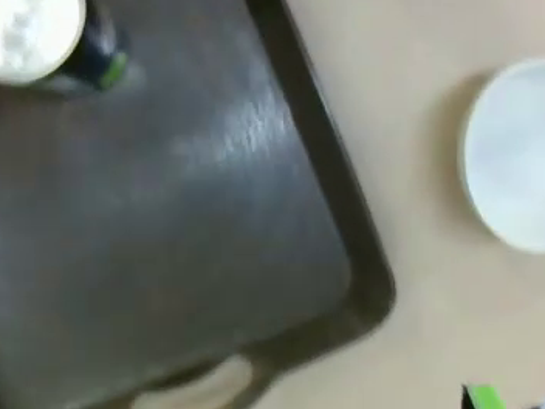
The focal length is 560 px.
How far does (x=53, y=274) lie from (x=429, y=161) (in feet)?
0.811

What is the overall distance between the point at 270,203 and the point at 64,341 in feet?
0.518

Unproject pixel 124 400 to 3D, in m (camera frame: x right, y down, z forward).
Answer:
(-0.097, 0.128, 0.343)

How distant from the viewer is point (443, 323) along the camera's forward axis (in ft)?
1.197

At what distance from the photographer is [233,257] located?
13.36 inches

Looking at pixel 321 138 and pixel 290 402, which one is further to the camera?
pixel 290 402

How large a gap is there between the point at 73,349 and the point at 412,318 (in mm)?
222

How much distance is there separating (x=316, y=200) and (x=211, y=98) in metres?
0.088

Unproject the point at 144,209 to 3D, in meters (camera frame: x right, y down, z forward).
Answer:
(-0.076, 0.003, 0.329)

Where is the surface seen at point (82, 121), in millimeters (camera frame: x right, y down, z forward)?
(-113, -49, 318)

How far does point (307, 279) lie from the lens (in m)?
0.347

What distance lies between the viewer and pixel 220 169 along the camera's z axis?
33.1cm

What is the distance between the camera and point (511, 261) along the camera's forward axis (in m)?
0.365

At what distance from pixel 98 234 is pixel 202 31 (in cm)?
13.6

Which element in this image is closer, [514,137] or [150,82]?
[150,82]

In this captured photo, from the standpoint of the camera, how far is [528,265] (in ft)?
1.205

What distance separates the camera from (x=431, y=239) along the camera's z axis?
1.168 feet

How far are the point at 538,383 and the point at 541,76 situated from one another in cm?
22.8

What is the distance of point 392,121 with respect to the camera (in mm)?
343

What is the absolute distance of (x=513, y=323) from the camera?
1.218ft
